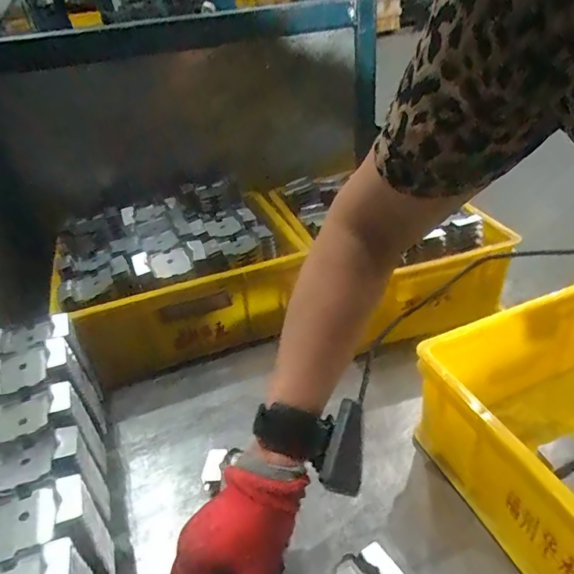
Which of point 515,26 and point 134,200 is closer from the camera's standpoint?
point 515,26

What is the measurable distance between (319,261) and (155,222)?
396mm

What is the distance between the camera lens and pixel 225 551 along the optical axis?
33.4cm

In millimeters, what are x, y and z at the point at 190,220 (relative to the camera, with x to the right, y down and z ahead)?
(-140, -96, 677)

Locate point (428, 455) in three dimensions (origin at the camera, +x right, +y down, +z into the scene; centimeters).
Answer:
(14.9, 17.7, 48.8)

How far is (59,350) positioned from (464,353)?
1.376 ft

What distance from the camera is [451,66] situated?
0.253 meters

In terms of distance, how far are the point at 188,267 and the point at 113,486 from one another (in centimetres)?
26.8

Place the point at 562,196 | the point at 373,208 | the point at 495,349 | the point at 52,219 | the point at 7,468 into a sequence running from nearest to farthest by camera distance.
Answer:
the point at 373,208 → the point at 7,468 → the point at 495,349 → the point at 562,196 → the point at 52,219

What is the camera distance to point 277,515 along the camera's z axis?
1.130ft

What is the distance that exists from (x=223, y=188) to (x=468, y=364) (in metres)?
0.463

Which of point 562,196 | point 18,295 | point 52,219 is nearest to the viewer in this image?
point 562,196

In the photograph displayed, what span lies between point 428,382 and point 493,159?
0.235 m

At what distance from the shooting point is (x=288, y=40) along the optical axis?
74.8 cm

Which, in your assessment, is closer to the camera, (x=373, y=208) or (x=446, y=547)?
(x=373, y=208)

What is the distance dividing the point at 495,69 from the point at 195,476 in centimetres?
46.2

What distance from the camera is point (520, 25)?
0.713 feet

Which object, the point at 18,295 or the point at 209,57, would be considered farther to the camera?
the point at 18,295

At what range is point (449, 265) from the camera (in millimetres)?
580

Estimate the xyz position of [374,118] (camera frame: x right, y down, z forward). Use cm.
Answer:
(15.9, -30.4, 84.1)

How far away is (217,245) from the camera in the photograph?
61.3 centimetres

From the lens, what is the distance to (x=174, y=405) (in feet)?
1.904

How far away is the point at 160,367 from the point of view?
2.043 feet
